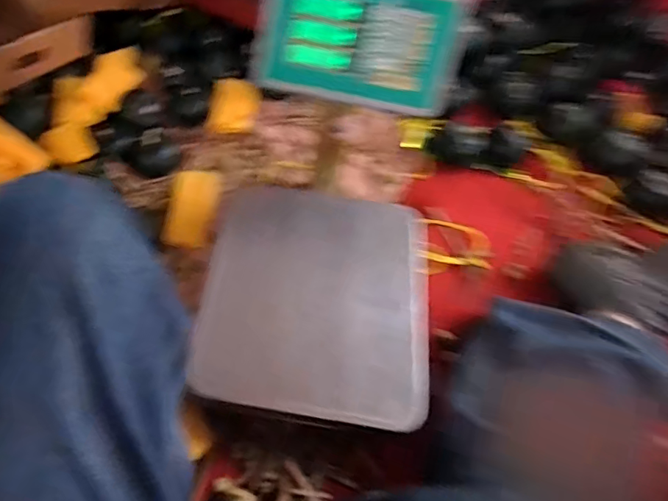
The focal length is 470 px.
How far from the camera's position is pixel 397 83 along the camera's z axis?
2.033 ft

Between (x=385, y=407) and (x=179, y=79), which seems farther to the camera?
(x=179, y=79)

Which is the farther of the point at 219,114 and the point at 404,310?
the point at 219,114

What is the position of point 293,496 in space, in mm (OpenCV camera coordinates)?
(-54, 299, 592)

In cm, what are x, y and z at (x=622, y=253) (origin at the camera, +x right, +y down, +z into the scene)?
(41.5, 0.2, 78.0)

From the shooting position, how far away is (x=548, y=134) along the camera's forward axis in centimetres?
100.5

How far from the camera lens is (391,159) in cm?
92.1

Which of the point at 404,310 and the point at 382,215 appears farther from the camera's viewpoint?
the point at 382,215

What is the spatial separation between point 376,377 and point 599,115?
743 mm

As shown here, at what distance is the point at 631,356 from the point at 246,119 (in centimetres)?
69.6

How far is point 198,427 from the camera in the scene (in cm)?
61.8

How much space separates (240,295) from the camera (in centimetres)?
62.5

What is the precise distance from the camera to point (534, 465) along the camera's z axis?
0.636 m

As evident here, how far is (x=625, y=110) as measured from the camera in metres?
1.039

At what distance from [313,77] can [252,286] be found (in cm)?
28.7

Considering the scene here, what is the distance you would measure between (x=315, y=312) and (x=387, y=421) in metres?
0.156

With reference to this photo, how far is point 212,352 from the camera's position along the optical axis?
57.8 centimetres

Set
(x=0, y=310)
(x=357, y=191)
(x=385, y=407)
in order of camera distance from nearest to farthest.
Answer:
(x=0, y=310) < (x=385, y=407) < (x=357, y=191)

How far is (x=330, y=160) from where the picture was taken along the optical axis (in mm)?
778

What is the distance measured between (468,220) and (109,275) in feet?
2.174

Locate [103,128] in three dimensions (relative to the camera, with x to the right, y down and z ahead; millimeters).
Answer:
(-420, -222, 797)

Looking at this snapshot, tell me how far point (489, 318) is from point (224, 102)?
23.80 inches

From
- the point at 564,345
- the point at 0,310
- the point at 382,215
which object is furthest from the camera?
the point at 382,215
